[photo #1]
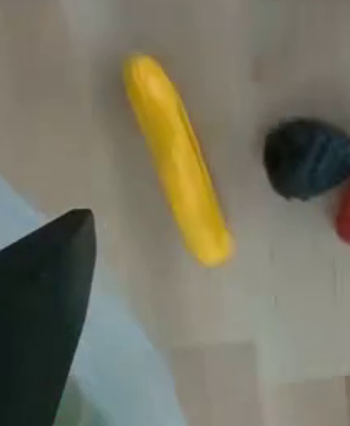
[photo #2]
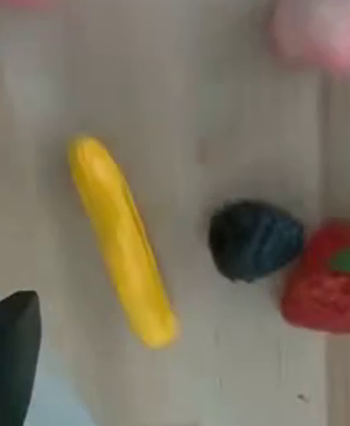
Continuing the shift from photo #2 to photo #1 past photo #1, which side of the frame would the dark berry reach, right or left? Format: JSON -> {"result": "right"}
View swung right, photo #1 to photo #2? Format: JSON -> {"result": "yes"}
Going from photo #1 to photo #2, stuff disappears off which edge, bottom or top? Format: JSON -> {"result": "bottom"}
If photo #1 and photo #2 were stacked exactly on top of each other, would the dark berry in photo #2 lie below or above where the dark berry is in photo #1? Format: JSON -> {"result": "below"}
